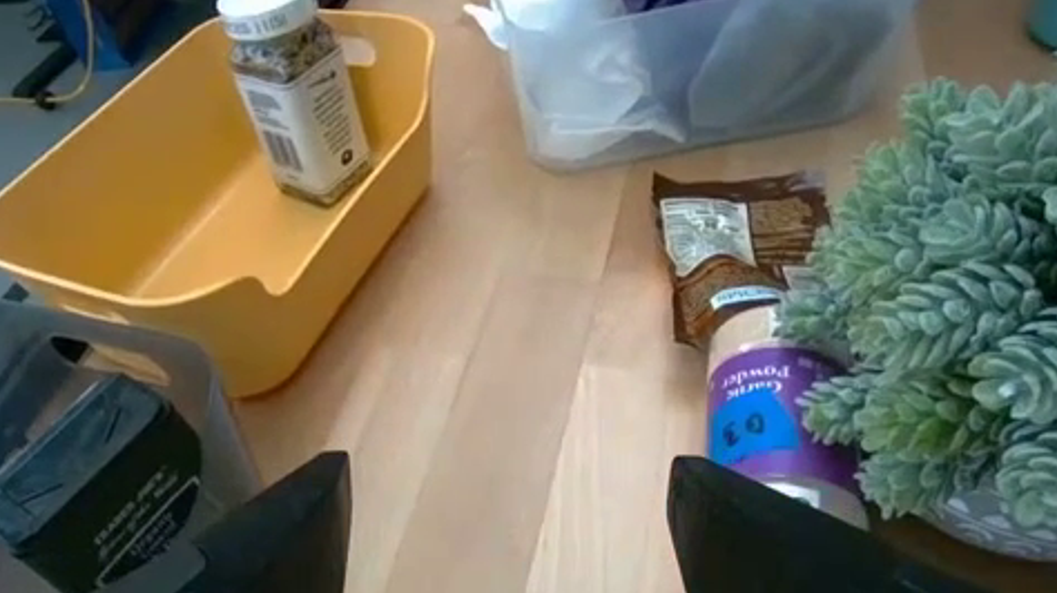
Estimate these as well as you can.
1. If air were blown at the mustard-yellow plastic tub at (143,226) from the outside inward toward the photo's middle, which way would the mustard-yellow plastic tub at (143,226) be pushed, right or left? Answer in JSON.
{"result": "right"}
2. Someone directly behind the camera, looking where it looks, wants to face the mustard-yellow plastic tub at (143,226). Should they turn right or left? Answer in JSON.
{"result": "left"}
